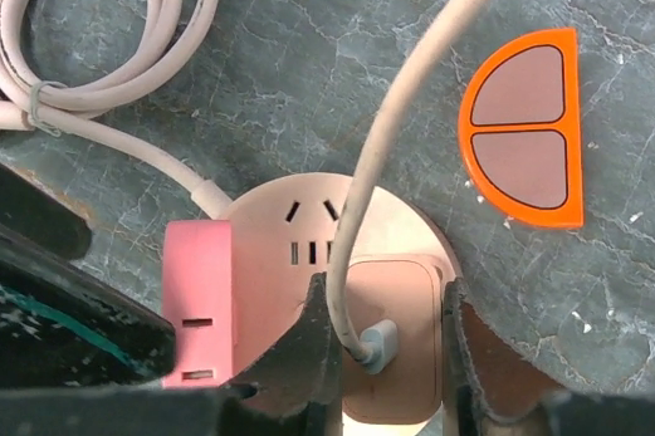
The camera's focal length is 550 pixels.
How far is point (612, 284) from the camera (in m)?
0.196
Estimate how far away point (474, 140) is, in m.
0.174
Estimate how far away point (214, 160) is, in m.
0.221
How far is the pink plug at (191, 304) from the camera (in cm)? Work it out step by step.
True size ≈ 1.9 cm
Edge pixels: (162, 304), (234, 304)
Size in pixels = 234 - 162 = 72 px
Distance from the camera = focal length × true size / size in pixels = 550 × 1.9 / 72 = 14.5 cm
